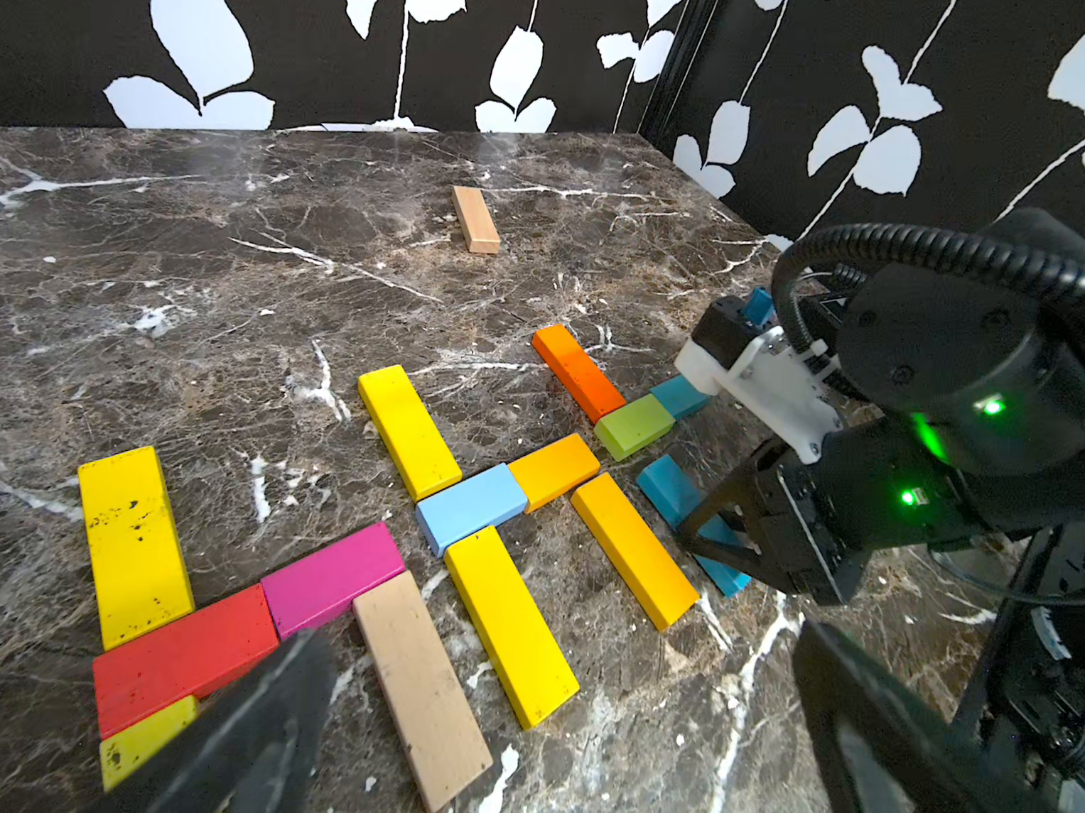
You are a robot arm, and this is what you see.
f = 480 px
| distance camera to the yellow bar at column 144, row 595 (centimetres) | 21 |
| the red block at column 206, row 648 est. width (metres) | 0.03 |
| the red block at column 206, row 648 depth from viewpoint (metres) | 0.20 |
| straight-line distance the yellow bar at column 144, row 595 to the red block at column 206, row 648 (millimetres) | 36 |
